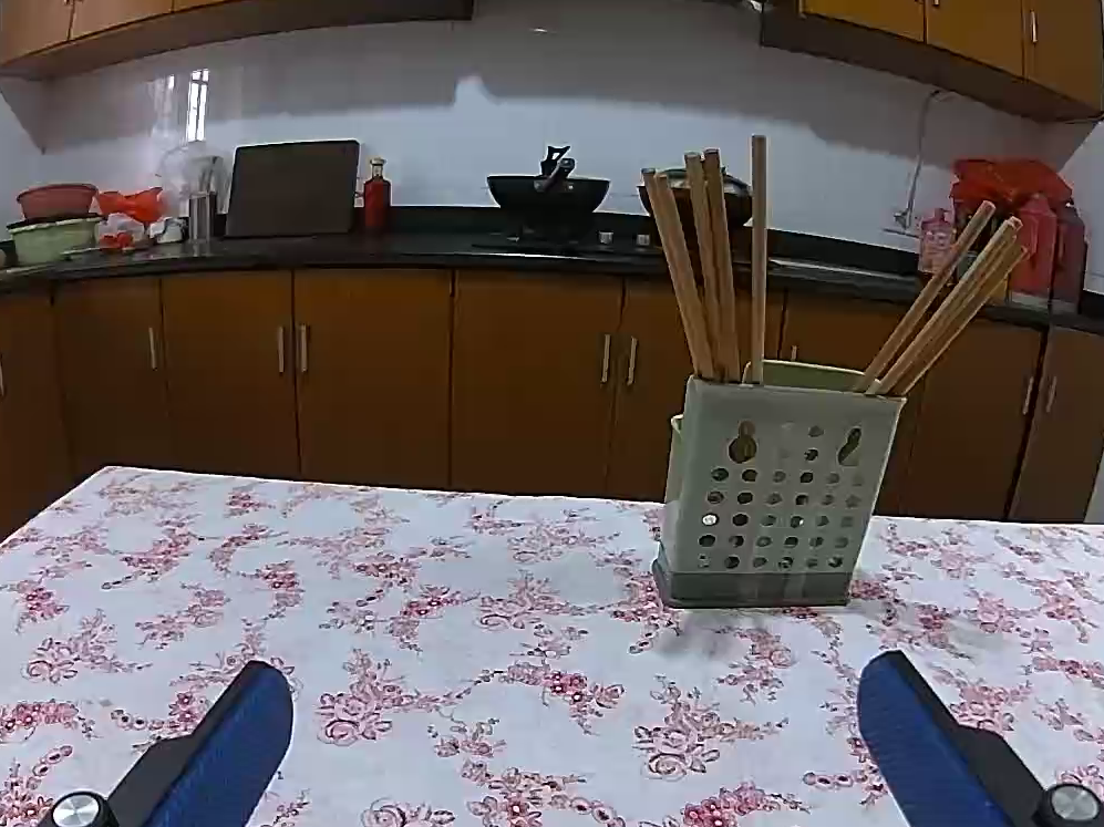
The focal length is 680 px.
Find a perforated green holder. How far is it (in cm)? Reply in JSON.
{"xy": [772, 484], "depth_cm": 37.8}
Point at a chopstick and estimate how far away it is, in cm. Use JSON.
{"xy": [661, 194], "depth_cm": 28.4}
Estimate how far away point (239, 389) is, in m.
1.493
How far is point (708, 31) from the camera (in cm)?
172.9
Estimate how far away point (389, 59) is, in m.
1.732
